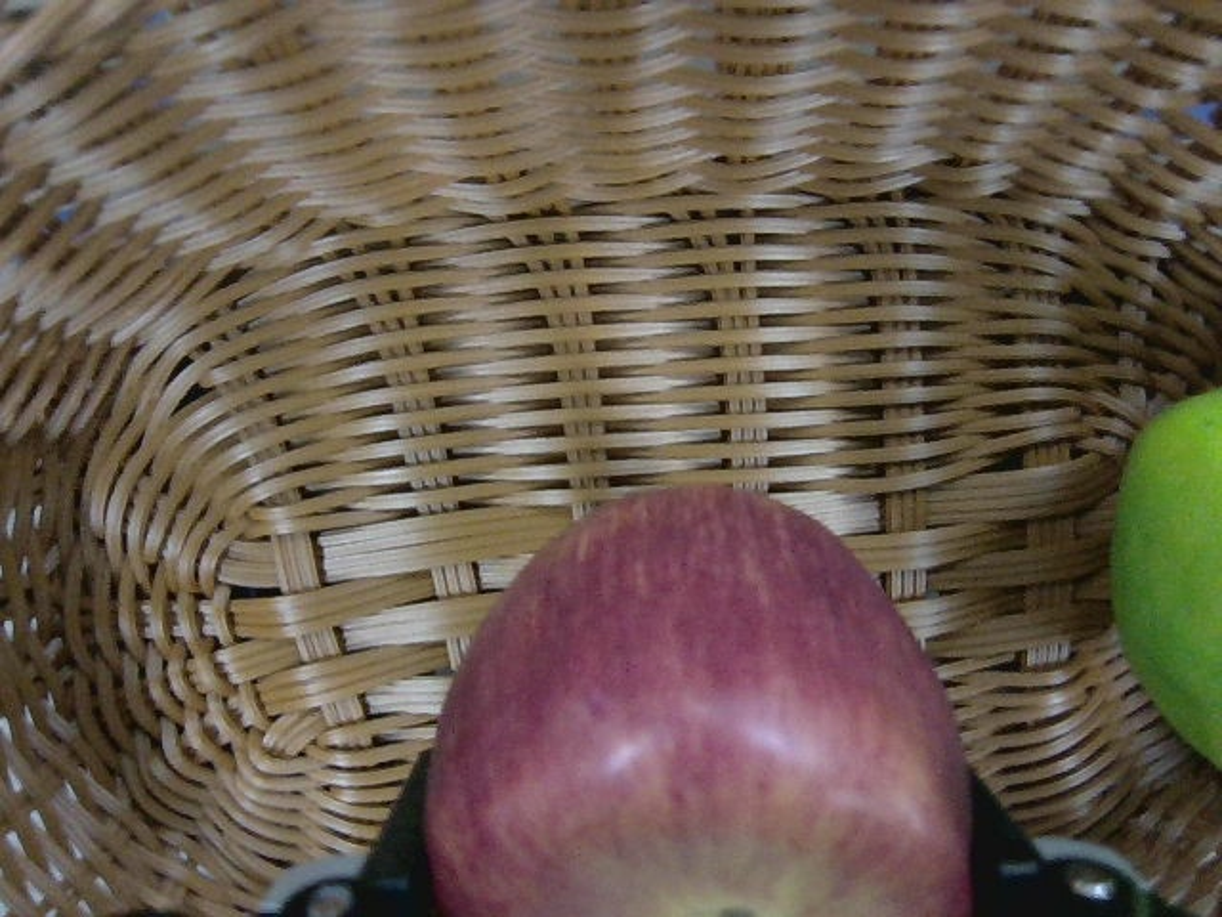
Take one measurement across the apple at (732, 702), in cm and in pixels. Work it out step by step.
Actual size ≈ 7.6 cm
Edges: (445, 702), (948, 702)
Size in the image = 948 − 445 = 503 px
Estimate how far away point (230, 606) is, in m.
0.191
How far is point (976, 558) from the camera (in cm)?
20.0
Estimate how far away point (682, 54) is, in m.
0.150
